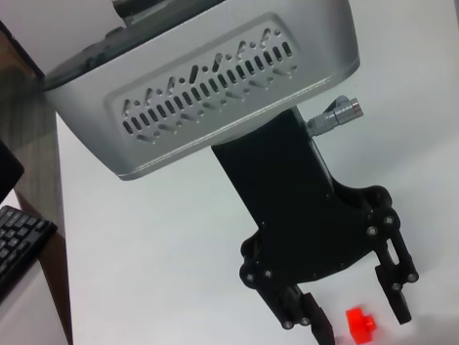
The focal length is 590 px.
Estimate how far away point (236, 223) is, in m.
0.44
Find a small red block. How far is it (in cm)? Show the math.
Location: (363, 325)
Edges: (356, 307), (368, 342)
Size in the image = sqrt((368 - 356)^2 + (342 - 307)^2) = 37 px
Real size: about 2.1 cm
Distance from the camera = focal length * real size / size in the image = 590 * 2.1 / 37 = 33.5 cm
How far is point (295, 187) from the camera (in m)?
0.25
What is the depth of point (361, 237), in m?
0.27
